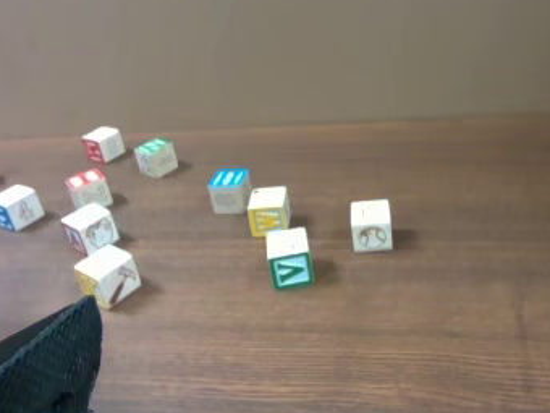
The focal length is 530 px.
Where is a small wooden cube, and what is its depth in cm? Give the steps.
Location: (105, 271)
Edge pixels: (82, 292), (133, 261)
Apparent span = sqrt((133 - 82)^2 + (292 - 261)^2) = 60 px
Physical span ≈ 4.1 cm
Distance from the camera = focal length * physical span / apparent span = 530 * 4.1 / 60 = 36.2 cm
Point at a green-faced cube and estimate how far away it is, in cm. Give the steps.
Location: (288, 258)
Edge pixels: (284, 230), (294, 286)
Apparent span = sqrt((294 - 284)^2 + (286 - 230)^2) = 57 px
Physical span ≈ 4.0 cm
Distance from the camera = focal length * physical span / apparent span = 530 * 4.0 / 57 = 37.2 cm
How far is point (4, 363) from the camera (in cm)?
7.0
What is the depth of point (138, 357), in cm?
33.2
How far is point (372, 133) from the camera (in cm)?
60.0
